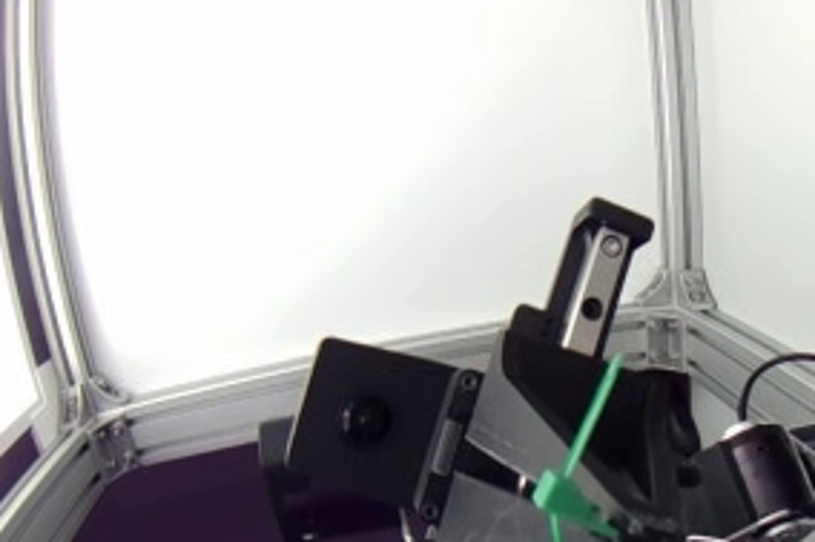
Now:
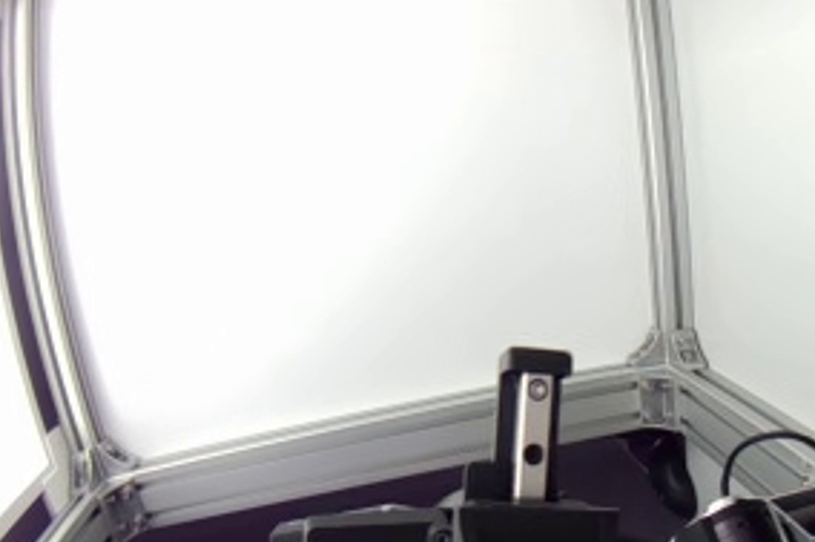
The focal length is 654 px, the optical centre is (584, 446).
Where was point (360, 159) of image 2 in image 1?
[368, 88]
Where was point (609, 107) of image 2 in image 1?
[623, 45]
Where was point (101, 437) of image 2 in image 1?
[93, 372]
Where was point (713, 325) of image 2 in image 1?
[723, 262]
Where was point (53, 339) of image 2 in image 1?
[46, 270]
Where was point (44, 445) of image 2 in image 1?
[34, 379]
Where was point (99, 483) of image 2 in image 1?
[89, 418]
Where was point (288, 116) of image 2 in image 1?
[296, 45]
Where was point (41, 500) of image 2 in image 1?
[28, 435]
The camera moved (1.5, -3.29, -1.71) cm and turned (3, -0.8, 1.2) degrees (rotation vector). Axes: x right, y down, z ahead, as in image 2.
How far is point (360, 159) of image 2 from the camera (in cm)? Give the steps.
Same point in image 1: (368, 88)
Lens distortion: too large to triangulate
Estimated depth: about 64.9 cm
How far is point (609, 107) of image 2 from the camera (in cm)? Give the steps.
Same point in image 1: (623, 45)
Lens distortion: too large to triangulate
Estimated depth: about 69.6 cm
